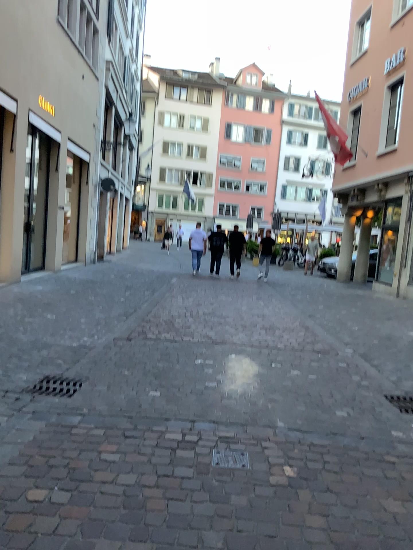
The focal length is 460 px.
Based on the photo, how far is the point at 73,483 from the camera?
228cm

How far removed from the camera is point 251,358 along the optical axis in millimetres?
4801

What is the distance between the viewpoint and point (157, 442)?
2.80m

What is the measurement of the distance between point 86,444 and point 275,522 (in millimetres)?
1237

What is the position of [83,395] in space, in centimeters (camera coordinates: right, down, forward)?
(-96, 100, 361)

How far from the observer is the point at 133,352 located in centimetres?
483

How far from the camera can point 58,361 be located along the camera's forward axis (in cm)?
446

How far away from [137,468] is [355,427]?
66.1 inches

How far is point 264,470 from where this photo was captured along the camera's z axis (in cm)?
254

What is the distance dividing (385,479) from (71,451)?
70.4 inches

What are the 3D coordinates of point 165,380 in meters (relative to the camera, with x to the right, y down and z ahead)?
(-0.35, 0.98, 4.03)

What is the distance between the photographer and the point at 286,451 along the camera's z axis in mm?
2805

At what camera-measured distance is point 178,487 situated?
229 centimetres

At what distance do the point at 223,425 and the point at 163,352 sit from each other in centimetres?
183

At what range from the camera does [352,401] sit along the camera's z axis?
3.87 m

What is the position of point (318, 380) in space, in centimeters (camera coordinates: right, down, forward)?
(107, 106, 433)
